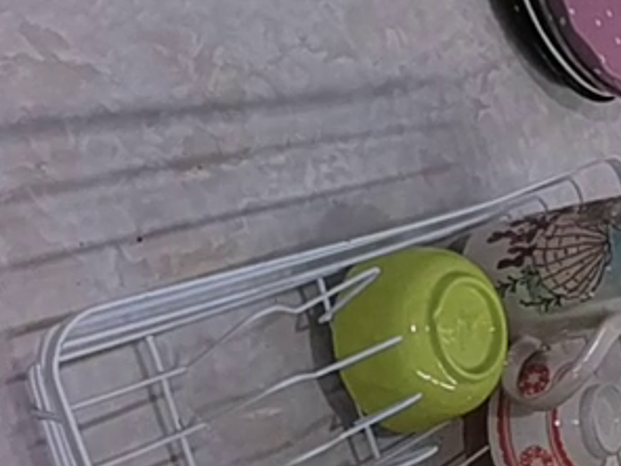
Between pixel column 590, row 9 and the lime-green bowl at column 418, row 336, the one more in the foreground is the lime-green bowl at column 418, row 336.
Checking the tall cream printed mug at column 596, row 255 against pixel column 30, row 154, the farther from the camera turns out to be the tall cream printed mug at column 596, row 255.
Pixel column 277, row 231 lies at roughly 42.8 centimeters from the camera.
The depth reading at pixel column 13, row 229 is 33.3 centimeters.
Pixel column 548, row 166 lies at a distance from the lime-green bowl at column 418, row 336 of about 29.8 centimeters.
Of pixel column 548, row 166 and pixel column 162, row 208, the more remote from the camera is pixel column 548, row 166.
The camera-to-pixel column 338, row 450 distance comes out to 41.7 centimeters.
